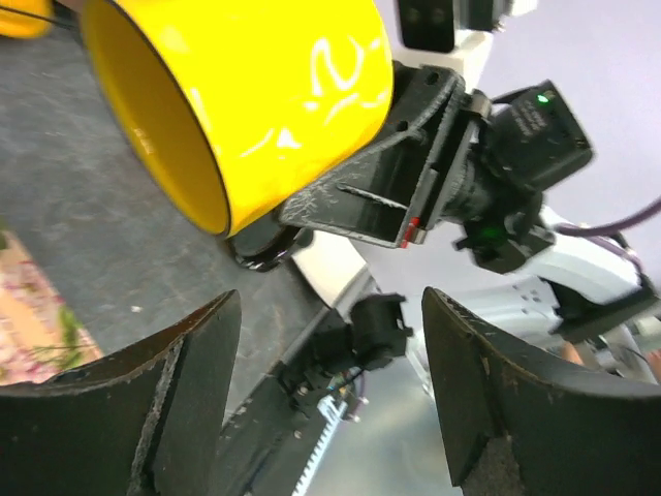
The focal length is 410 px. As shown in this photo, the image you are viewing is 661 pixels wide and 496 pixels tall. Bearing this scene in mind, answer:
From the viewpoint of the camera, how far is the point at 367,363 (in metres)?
0.52

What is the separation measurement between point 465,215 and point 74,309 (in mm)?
334

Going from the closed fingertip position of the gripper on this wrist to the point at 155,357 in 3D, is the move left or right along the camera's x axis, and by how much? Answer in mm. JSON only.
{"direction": "left", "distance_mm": 37}

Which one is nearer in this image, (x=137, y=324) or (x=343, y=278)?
(x=137, y=324)

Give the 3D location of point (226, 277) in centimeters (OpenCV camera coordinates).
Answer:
(-13.9, 3.5, 51.3)

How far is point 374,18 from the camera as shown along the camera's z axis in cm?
14.0

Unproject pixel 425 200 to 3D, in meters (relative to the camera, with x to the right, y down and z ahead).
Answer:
(0.052, -0.029, 0.236)

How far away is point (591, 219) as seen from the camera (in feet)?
2.31

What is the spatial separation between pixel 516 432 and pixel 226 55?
114mm

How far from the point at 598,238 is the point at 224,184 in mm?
441

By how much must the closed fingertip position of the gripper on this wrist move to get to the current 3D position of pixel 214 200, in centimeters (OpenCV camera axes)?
(-4.7, -3.8, 1.1)

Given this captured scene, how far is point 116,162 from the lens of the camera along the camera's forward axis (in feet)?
1.47

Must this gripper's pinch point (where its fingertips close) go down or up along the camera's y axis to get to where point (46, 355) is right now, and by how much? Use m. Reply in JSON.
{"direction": "down", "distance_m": 0.064}

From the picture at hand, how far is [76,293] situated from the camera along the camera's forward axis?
352 mm

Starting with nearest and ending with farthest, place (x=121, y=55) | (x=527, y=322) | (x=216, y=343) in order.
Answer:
(x=216, y=343) → (x=121, y=55) → (x=527, y=322)

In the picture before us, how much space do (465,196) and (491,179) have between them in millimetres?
38

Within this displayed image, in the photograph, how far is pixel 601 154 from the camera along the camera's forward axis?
664 mm

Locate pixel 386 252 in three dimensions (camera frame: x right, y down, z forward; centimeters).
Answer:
(10.4, 0.6, 83.9)

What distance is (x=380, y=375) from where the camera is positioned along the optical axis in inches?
28.53

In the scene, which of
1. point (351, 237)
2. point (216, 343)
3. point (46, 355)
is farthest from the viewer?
point (46, 355)

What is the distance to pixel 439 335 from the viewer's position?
12.5 centimetres

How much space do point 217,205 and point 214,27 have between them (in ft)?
0.22

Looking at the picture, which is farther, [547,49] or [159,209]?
[547,49]

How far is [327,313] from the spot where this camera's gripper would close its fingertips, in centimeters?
51.4

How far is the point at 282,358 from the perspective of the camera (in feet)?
1.75

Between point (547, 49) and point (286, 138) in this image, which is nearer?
point (286, 138)

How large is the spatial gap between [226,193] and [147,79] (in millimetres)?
73
